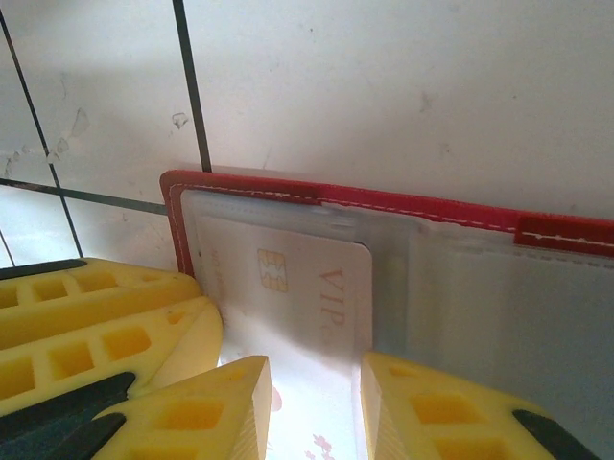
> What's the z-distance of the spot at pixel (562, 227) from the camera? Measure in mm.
63 mm
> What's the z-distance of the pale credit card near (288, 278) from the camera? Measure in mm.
97 mm
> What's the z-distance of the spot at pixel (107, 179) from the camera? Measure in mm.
144 mm
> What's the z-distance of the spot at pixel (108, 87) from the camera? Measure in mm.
124 mm
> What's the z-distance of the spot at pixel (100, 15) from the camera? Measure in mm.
113 mm
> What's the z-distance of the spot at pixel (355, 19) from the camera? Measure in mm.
73 mm
